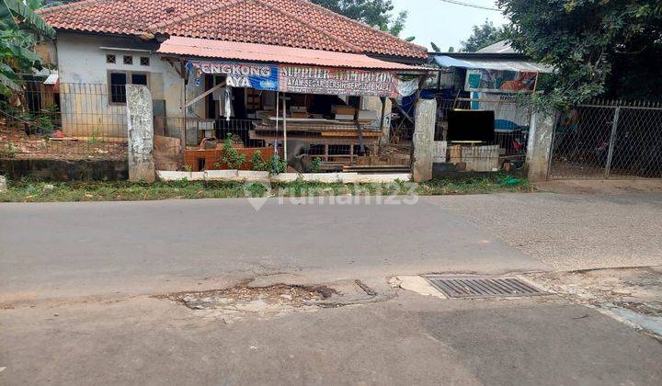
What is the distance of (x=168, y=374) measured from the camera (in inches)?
123

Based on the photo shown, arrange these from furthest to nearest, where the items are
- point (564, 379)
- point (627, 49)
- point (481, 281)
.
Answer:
point (627, 49)
point (481, 281)
point (564, 379)

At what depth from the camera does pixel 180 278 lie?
4934mm

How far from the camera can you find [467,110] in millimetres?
11578

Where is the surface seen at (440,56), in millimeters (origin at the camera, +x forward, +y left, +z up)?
(16359, -3903, 4850)

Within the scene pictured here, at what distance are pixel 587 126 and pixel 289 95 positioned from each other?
8.79 meters

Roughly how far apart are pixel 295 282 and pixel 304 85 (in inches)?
230

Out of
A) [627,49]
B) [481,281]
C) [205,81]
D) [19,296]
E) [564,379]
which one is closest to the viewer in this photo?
[564,379]

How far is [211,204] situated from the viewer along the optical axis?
320 inches

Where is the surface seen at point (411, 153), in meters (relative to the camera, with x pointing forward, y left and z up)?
(10.55, -1.84, 0.92)

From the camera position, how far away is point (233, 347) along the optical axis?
3.53 metres

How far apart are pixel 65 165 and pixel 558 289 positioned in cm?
860

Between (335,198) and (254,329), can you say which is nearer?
(254,329)

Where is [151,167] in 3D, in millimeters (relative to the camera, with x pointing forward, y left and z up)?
(9094, 3549, 499)

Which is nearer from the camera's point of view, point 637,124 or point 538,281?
point 538,281

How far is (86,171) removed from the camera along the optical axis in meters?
8.91

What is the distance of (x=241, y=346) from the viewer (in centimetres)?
357

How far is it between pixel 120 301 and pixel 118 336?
0.77m

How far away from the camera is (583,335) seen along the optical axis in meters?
4.00

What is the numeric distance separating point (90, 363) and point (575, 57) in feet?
35.2

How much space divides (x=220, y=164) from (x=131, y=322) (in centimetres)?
606

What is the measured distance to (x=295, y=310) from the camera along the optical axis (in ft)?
14.2

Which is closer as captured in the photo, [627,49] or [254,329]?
[254,329]
